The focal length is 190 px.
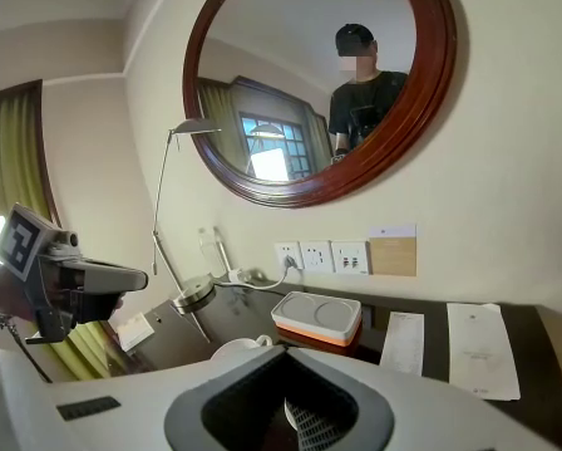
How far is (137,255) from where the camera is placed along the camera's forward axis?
105.1cm

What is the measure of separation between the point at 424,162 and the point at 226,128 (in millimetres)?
540

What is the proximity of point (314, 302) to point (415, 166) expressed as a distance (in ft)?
1.156

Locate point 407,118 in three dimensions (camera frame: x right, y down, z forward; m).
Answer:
(0.212, -0.190, 0.271)

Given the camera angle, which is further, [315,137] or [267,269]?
[267,269]

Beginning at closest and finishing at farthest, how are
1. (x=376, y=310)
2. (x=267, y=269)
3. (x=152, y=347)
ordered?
(x=376, y=310)
(x=152, y=347)
(x=267, y=269)

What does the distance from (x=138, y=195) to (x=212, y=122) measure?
1.031 meters

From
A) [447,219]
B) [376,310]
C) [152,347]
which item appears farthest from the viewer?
[152,347]

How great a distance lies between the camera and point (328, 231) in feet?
1.517

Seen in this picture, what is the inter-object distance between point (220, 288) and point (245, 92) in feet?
2.170

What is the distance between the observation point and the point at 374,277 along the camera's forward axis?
0.414 meters

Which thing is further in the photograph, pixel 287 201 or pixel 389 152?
pixel 287 201

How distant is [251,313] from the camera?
19.12 inches

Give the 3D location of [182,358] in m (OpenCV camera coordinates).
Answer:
(-0.240, 0.308, 0.354)

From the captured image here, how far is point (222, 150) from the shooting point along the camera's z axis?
59.4cm

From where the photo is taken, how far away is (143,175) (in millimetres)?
1136

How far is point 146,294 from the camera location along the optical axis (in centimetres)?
104.7

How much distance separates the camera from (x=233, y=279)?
0.667 m

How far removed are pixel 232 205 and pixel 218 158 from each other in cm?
16.3

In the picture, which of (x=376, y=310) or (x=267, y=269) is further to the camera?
(x=267, y=269)

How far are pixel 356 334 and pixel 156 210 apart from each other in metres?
0.691

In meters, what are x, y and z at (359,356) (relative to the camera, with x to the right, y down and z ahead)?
(0.139, 0.228, 0.270)

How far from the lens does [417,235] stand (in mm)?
333
